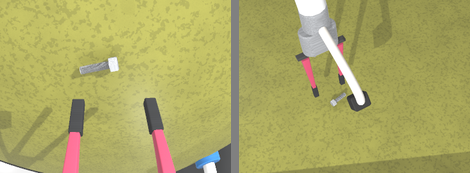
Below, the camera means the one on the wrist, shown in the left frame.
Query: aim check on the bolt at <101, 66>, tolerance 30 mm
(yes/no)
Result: Yes
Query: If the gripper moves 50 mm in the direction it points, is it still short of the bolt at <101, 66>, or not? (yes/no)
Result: No
